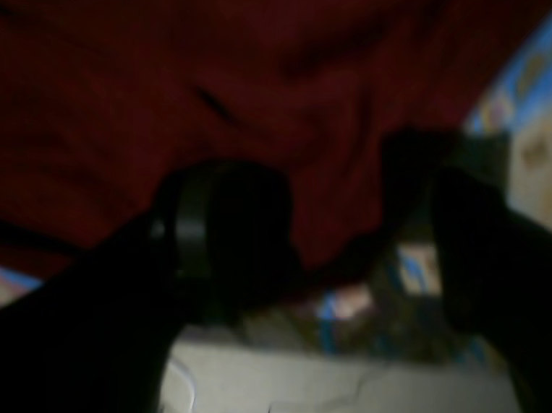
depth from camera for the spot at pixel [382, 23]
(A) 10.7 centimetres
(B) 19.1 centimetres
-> (A)
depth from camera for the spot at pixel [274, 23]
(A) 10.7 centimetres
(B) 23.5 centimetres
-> (A)
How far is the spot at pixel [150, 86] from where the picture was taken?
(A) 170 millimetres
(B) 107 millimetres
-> (B)
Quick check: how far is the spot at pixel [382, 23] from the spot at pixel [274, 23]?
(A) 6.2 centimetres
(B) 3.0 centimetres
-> (B)
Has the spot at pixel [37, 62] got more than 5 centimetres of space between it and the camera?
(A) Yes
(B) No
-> (A)
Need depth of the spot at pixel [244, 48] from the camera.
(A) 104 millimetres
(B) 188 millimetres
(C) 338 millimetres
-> (A)
